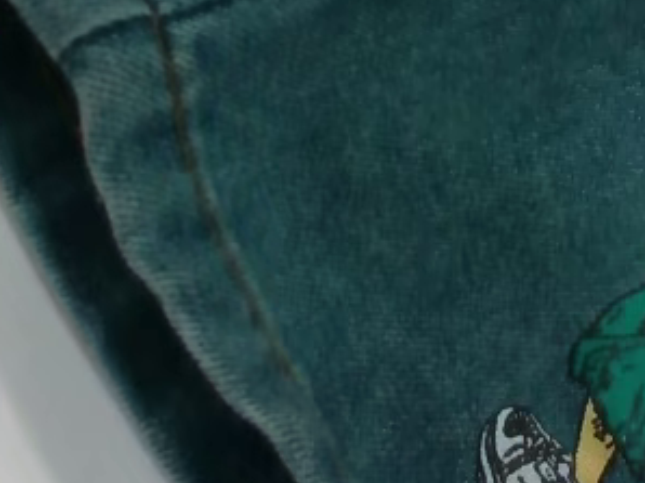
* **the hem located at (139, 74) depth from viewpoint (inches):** 7.2
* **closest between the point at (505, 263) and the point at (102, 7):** point at (102, 7)
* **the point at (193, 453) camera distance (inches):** 7.1
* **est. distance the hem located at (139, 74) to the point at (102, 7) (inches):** 0.4
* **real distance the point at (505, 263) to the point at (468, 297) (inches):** 0.4
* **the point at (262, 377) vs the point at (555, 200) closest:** point at (262, 377)
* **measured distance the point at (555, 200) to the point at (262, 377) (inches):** 2.4
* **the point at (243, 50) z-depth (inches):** 7.6
